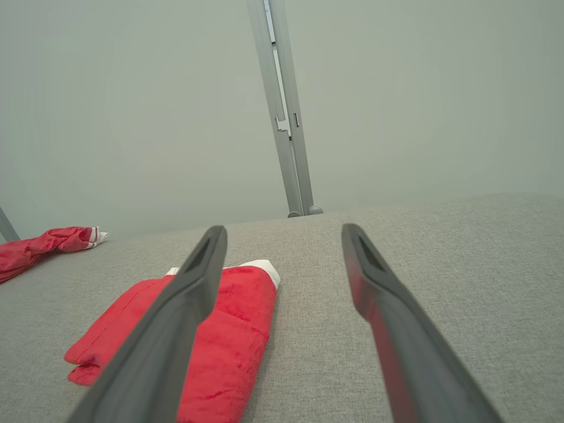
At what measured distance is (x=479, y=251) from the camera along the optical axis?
330mm

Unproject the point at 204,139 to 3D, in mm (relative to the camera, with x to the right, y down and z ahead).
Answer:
(-207, -191, 767)

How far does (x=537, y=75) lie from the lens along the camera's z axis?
0.623m

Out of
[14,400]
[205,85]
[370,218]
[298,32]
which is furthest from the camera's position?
[205,85]

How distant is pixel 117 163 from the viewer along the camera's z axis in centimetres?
81.9

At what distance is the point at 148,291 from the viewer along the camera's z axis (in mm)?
289

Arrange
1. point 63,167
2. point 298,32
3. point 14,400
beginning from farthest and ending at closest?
point 63,167, point 298,32, point 14,400

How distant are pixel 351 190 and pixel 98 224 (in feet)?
2.610

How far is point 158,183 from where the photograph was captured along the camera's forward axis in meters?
0.833

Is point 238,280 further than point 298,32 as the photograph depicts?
No

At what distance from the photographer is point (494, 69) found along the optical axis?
2.070 ft

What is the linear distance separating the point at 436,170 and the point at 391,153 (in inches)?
4.82

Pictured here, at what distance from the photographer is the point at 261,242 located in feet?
1.433

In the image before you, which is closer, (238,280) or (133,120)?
(238,280)

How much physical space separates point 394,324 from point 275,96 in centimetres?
70.9

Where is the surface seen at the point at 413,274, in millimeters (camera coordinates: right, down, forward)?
(141, 68, 314)

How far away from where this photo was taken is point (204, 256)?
91mm

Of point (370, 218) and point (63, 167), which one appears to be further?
point (63, 167)

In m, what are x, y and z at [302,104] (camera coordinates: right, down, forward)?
(0.052, -0.264, 0.714)

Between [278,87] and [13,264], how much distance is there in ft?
2.126

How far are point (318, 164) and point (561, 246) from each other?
52.8 centimetres

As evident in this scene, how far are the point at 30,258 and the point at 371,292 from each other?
64.3 cm

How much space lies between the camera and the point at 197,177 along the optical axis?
814 millimetres
